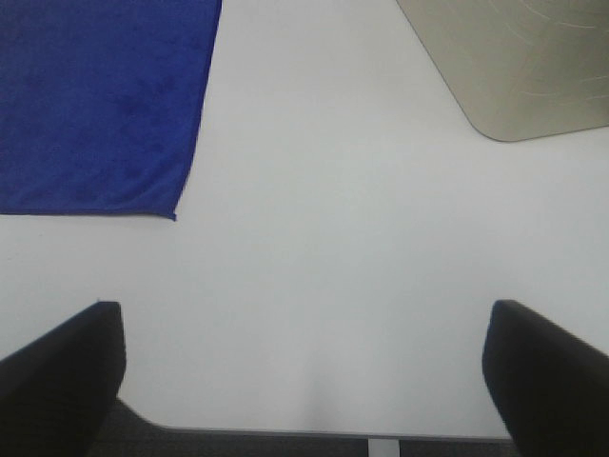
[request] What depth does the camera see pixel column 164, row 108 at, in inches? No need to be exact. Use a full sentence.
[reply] The depth of pixel column 164, row 108 is 17 inches.
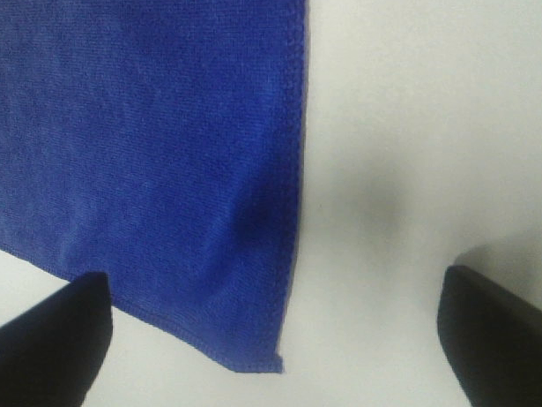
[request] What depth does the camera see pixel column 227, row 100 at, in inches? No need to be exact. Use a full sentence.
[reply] The depth of pixel column 227, row 100 is 5 inches.
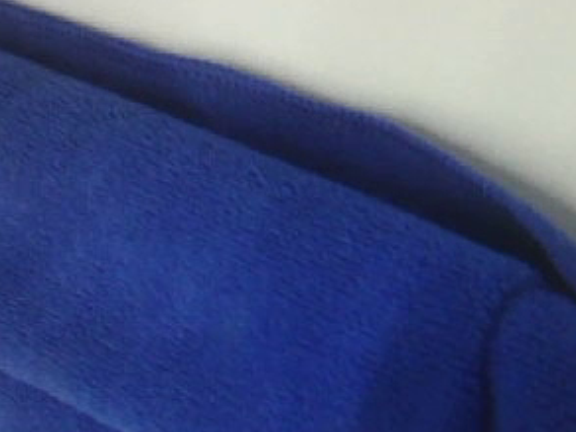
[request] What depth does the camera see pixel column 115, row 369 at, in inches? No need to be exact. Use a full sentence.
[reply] The depth of pixel column 115, row 369 is 6 inches.
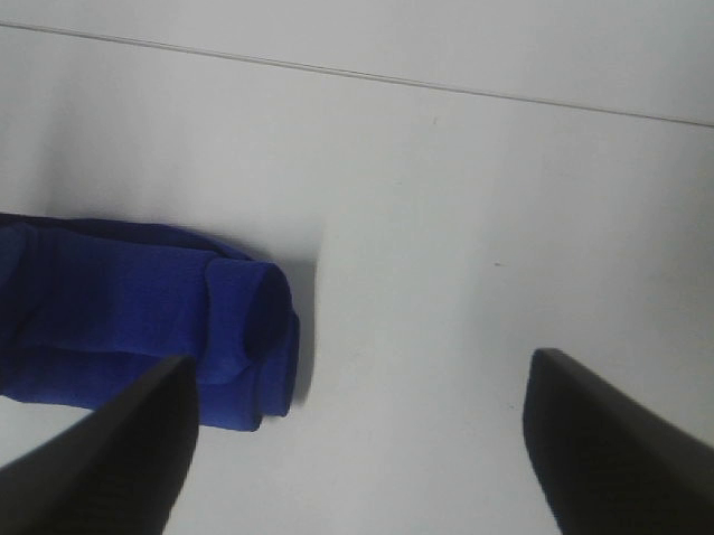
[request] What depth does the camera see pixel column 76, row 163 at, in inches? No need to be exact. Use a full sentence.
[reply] The depth of pixel column 76, row 163 is 13 inches.
